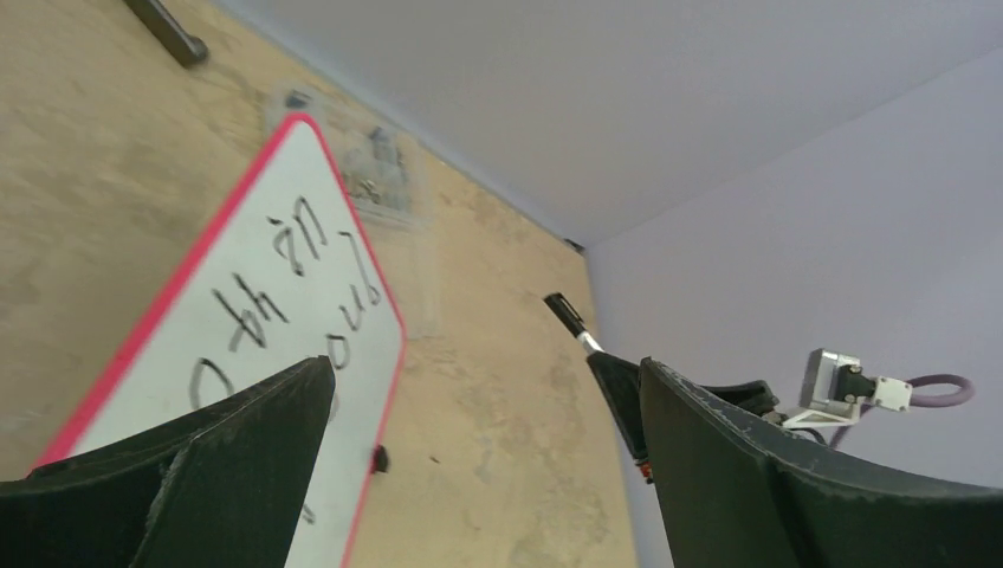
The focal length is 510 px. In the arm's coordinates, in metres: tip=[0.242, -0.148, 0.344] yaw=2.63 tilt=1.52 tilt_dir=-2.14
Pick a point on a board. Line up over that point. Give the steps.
Board: pixel (277, 298)
Where the gripper would land: (113, 535)
Gap right in the picture ~ 0.000 m
Gap up in the picture ~ 0.118 m
Picture right, in the arm's axes = (cos(yaw), sin(yaw)) = (cos(2.63), sin(2.63)) = (-0.872, 0.490)
Picture up, in the arm's axes = (-sin(yaw), cos(yaw)) = (-0.490, -0.872)
Move = gap right * picture right + gap up * picture up = 0.000 * (-0.872, 0.490) + 0.118 * (-0.490, -0.872) = (-0.058, -0.103) m
Goal = tip + move = (0.242, -0.148) + (-0.058, -0.103) = (0.184, -0.251) m
Distance to move = sqrt((-0.058)**2 + (-0.103)**2) = 0.118 m
Already lined up (within 0.02 m)? 0.118 >= 0.02, so no
